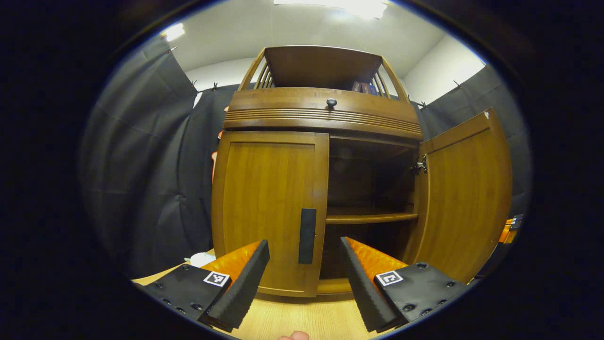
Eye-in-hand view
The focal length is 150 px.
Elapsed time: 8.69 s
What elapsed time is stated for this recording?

The stated elapsed time is 8.69 s.

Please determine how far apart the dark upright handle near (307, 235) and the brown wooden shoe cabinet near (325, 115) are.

It's about 31.7 centimetres.

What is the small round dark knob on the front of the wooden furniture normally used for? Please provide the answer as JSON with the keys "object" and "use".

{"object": "knob", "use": "pulling a drawer or panel open"}

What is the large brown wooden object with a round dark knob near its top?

A wooden cabinet

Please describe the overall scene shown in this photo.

A brown wooden cabinet stands on a light wooden surface, with its right door open and its left door closed. Two black and orange gripper jaws bearing square black and white markers extend in from the bottom of the view. Dark curtains hang on both sides, and bright lights are visible on the ceiling.

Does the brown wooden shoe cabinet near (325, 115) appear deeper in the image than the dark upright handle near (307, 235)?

yes

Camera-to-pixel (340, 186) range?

68.7 centimetres.

